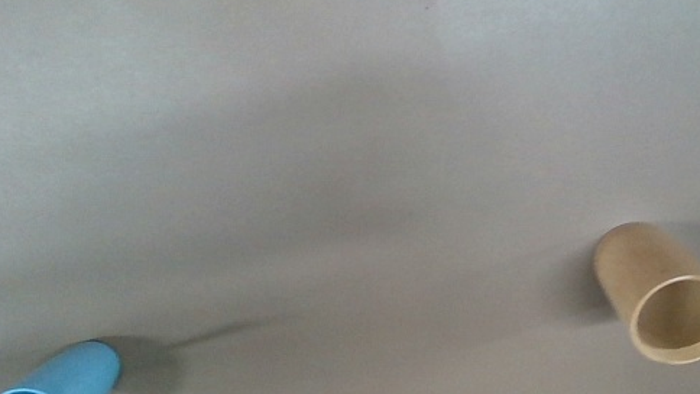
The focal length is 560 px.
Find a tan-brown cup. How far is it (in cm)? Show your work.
Location: (677, 310)
Edge pixels: (629, 324), (695, 258)
Size in the image = sqrt((695 - 629)**2 + (324 - 258)**2) = 93 px
Real size ~ 7.8 cm
Depth = focal length * real size / size in the image = 560 * 7.8 / 93 = 47.0 cm
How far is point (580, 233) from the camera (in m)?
0.554
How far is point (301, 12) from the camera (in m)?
0.495
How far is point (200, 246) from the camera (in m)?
0.570
